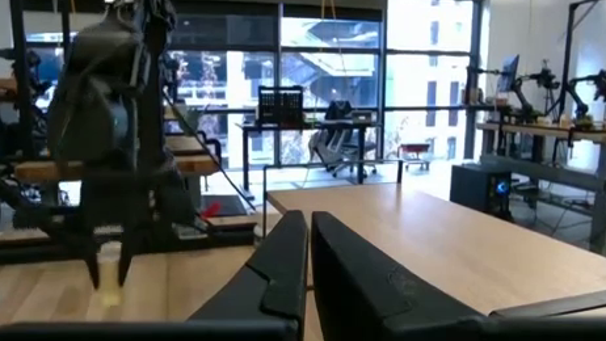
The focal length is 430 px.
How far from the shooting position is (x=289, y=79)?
4802 millimetres

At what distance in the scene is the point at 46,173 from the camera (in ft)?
5.027

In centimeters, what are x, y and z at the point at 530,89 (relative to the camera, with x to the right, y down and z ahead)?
(201.9, -72.0, 388.8)

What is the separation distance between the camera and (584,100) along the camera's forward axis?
3.571m

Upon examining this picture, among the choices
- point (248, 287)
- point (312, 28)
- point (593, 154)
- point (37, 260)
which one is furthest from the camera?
point (312, 28)

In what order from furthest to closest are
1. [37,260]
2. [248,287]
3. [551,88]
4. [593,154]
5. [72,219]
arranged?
[551,88] > [593,154] > [37,260] > [72,219] > [248,287]

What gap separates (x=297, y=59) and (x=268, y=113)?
820 mm

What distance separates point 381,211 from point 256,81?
4387mm

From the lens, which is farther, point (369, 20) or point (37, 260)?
point (369, 20)

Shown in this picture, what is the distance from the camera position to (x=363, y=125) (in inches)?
190.06

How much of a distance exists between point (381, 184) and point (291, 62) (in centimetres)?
435.8

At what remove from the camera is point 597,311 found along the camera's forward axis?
0.260m

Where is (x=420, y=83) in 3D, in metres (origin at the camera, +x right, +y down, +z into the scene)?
(1.397, -1.048, 5.176)

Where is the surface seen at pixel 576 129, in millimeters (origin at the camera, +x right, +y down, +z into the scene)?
(1896, -289, 3057)

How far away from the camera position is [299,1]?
15.179ft

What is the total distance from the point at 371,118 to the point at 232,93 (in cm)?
166.5

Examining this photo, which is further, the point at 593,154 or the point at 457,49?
the point at 457,49

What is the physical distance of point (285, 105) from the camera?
440.2 centimetres

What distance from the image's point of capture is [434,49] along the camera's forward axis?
5.143 metres

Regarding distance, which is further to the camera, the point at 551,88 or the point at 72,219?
the point at 551,88

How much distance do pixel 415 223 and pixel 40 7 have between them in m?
4.383

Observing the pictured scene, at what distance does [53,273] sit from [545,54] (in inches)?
221.17

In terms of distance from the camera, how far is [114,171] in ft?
1.274
